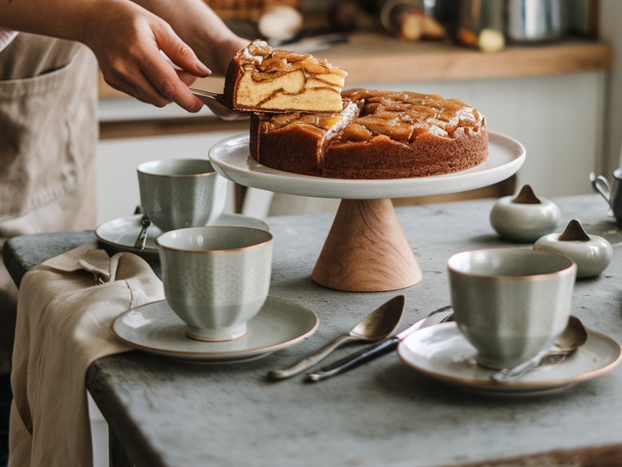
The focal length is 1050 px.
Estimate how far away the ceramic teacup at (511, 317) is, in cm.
81.8
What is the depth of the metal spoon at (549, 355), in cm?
87.9
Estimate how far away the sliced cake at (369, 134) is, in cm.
112.0
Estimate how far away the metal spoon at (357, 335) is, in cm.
98.2
